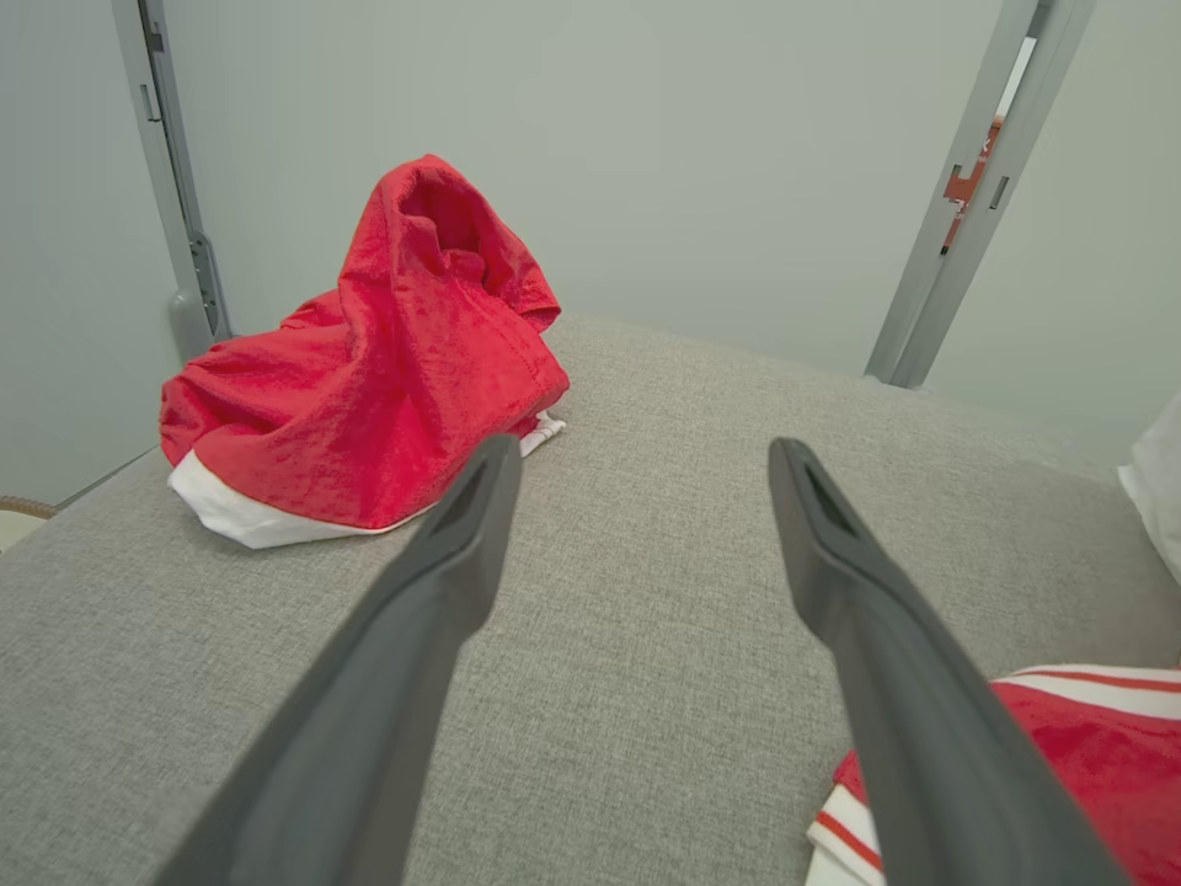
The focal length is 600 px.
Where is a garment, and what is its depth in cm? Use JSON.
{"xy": [334, 410], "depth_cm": 23.6}
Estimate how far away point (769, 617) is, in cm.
24.4
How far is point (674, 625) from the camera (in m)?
0.236
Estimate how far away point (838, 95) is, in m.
0.623
